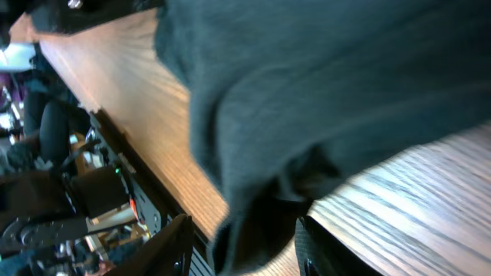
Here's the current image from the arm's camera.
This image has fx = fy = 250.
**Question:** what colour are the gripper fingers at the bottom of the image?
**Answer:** they're black.

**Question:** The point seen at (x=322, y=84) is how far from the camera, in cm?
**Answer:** 11.9

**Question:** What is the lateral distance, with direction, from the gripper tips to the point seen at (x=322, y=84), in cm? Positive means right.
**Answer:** 3.8

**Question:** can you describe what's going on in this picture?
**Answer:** a dark, crumpled piece of cloth is lying across a wooden surface, with black gripper fingers at the bottom edge of the view. another dark mechanical part is at the top left, and past the edge of the surface there's a cluttered, blurry background with black equipment.

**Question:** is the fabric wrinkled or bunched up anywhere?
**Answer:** yes, it's bunched up

